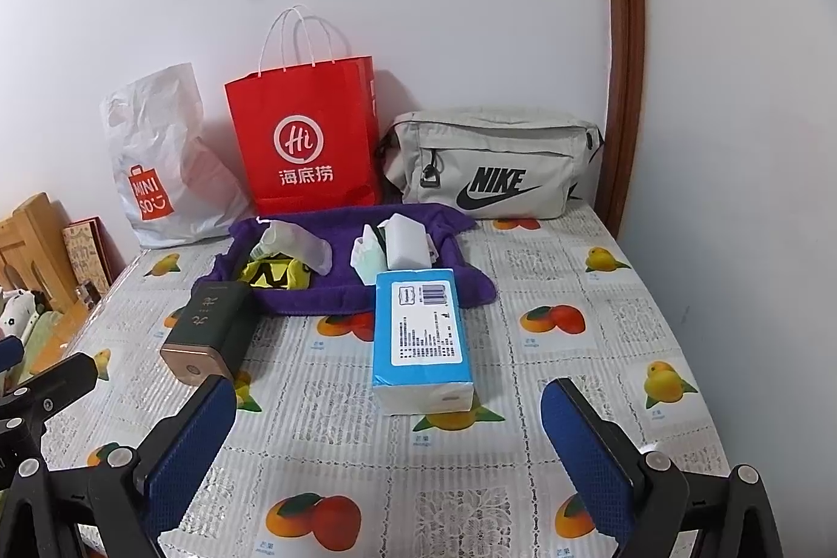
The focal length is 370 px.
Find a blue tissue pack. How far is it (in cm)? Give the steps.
Location: (420, 358)
Opposite edges: (374, 343), (465, 340)
Apparent size = √((465 - 374)² + (343 - 340)²) = 91 px
True size ≈ 8.6 cm
Depth = focal length · true size / apparent size = 370 · 8.6 / 91 = 35.0 cm
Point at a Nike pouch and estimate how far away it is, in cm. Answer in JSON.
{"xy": [490, 163], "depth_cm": 56.8}
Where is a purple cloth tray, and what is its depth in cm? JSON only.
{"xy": [339, 292], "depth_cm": 44.8}
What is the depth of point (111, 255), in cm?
86.1
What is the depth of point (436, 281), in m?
0.412
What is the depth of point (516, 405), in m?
0.343
